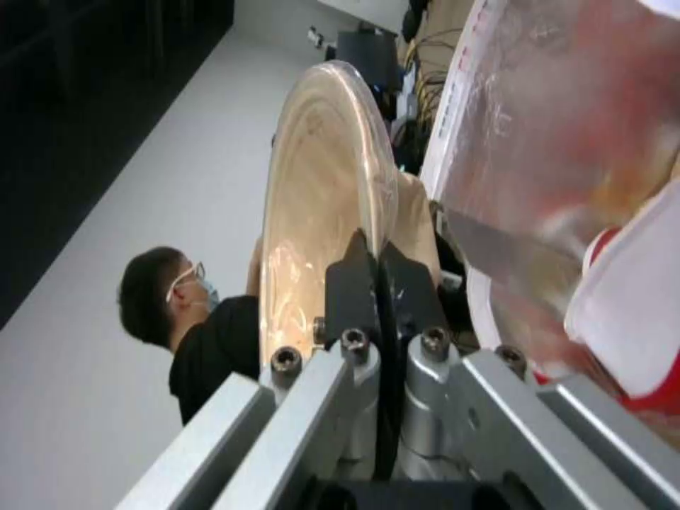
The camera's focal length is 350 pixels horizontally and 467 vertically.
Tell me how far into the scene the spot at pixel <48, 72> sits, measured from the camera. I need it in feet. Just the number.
12.4
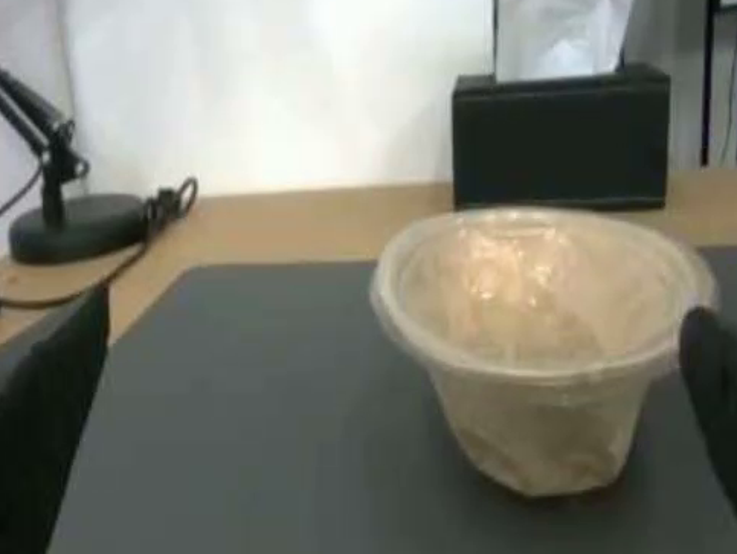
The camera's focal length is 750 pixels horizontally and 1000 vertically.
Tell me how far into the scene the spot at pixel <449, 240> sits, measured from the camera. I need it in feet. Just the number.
1.4
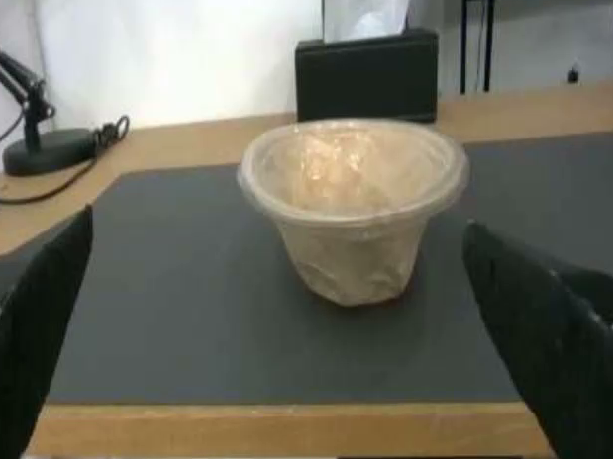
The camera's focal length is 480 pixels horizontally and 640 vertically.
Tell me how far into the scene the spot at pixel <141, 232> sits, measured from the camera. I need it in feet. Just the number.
1.5
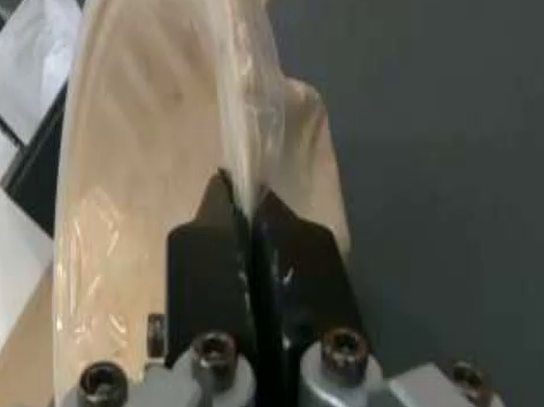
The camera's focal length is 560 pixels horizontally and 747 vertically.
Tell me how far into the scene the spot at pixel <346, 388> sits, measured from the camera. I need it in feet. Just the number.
0.3
